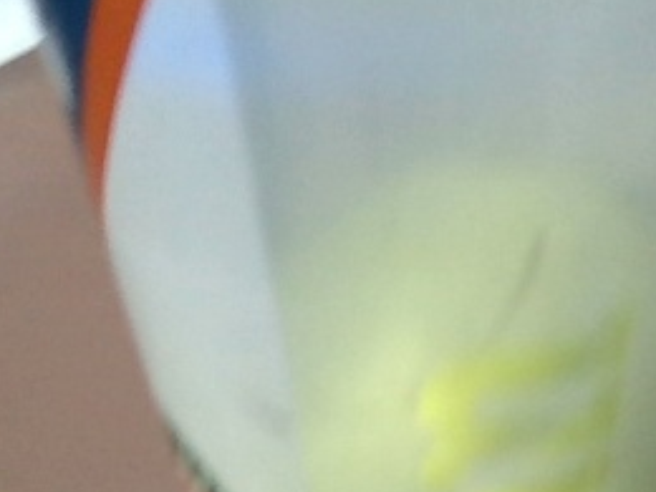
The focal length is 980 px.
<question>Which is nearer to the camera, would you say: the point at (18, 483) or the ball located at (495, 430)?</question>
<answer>The ball located at (495, 430) is in front.</answer>
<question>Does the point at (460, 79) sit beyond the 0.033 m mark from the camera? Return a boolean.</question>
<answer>true</answer>
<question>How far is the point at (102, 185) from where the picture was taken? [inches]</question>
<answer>Around 3.9 in.</answer>
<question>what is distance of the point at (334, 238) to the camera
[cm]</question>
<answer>About 8.5 cm from the camera.</answer>
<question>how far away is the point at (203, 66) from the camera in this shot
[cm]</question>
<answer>Approximately 8.1 cm.</answer>
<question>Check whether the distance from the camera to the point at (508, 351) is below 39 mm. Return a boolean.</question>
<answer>false</answer>
